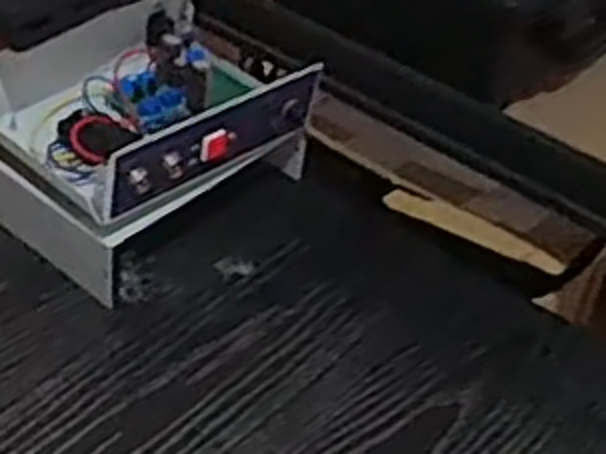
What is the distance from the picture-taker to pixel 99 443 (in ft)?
2.29

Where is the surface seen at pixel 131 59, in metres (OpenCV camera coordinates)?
(-0.128, -0.127, 0.846)

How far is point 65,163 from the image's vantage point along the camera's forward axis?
0.76 m

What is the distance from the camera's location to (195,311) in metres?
0.78

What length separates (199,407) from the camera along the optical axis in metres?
0.73

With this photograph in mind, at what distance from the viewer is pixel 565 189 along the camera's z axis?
829 mm

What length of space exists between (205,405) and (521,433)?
195 millimetres

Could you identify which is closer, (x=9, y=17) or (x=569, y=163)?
(x=9, y=17)

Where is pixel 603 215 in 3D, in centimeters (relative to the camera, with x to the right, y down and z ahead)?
(19.5, -0.8, 82.5)

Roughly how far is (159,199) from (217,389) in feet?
0.42

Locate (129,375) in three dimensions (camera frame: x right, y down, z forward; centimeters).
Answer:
(-11.2, 9.7, 73.5)

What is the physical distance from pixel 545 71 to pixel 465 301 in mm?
175

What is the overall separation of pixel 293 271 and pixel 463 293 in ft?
0.48

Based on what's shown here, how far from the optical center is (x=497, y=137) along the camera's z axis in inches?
32.89

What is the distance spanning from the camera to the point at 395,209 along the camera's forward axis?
2.990ft

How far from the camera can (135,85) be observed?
827 mm

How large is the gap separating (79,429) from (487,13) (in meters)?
0.39

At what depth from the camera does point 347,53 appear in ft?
2.84

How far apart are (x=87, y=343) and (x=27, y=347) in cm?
4.0
